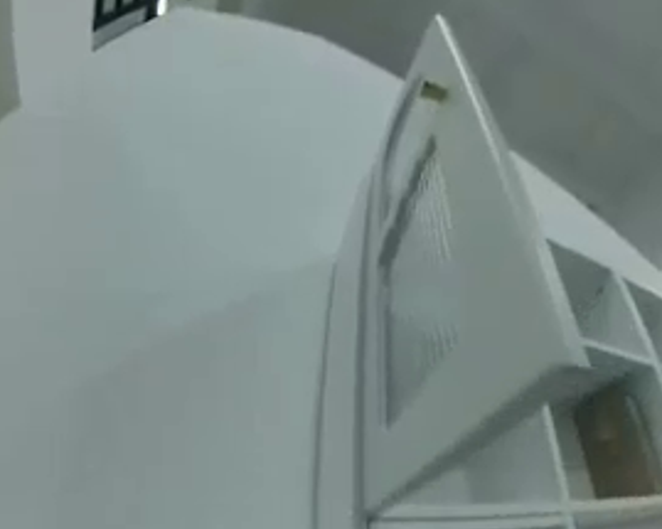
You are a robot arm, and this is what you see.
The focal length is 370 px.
closer to viewer the surface at (262, 151) vs the surface at (530, 97) = surface at (262, 151)
measured depth of the surface at (190, 412) (metres) = 0.576
the surface at (163, 330) distance to camera (metres) = 0.672
the surface at (505, 119) camera range (metres) = 4.578
the surface at (254, 158) depth (from camera) (metres) = 1.109
true distance the surface at (254, 158) to the surface at (262, 151) (metres) = 0.053
measured depth of the surface at (643, 173) (metres) = 4.267
